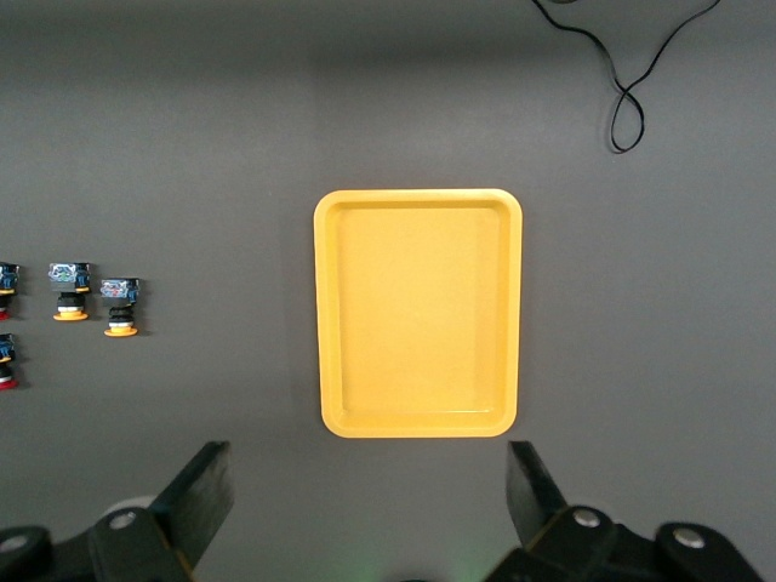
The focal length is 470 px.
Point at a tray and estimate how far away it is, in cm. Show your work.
Position in the image: (418, 266)
Edge pixels: (417, 191), (420, 436)
Span in the image = √((420 − 417)² + (436 − 191)²) = 245 px
True span ≈ 33.2 cm
Distance from the camera = focal length × true span ÷ span in the image = 470 × 33.2 ÷ 245 = 63.7 cm
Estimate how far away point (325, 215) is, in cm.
59.7
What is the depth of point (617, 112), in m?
0.599
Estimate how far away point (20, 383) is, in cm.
68.0
